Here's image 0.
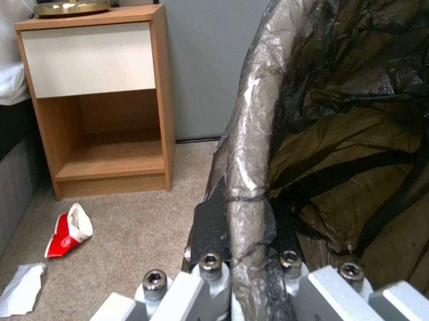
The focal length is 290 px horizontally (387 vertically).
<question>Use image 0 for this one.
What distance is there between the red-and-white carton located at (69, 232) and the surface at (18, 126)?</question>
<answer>About 28.1 centimetres</answer>
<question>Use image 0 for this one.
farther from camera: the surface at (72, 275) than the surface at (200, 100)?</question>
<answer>Nope</answer>
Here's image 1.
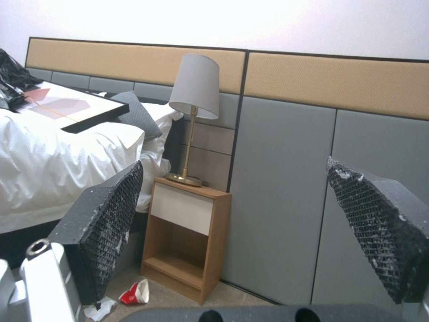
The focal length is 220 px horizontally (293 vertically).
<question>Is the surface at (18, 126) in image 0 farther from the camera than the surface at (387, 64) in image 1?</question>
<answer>Nope</answer>
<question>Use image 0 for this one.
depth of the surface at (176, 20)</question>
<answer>About 110.8 centimetres</answer>
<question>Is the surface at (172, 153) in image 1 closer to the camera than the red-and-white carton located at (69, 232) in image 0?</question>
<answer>Nope</answer>
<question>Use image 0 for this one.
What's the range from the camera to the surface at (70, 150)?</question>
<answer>About 107.2 centimetres</answer>
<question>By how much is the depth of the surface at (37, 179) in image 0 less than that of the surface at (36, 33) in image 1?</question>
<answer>111.3 centimetres</answer>
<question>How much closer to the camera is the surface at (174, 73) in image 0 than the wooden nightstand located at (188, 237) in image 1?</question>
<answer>28.8 centimetres</answer>
